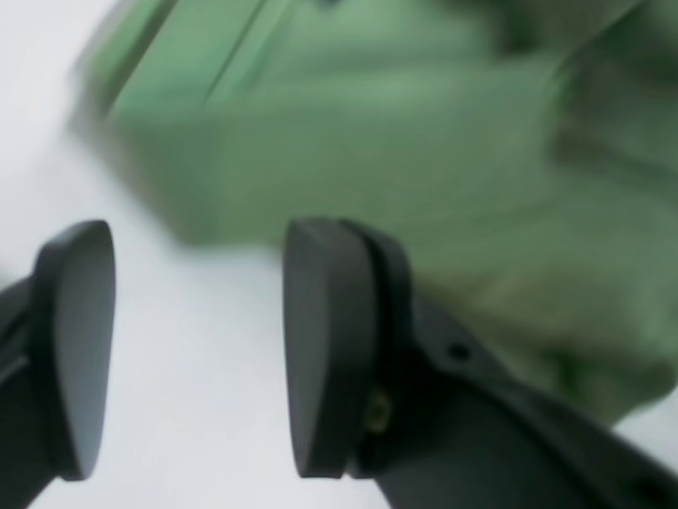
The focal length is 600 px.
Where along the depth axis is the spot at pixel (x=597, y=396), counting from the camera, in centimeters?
21.6
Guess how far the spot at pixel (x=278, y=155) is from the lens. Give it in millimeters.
206
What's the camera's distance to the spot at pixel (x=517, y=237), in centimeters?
22.2
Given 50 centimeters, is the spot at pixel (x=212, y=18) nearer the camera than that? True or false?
True.
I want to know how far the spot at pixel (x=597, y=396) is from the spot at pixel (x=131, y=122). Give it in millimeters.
178
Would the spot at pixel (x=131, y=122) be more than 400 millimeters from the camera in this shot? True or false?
False.
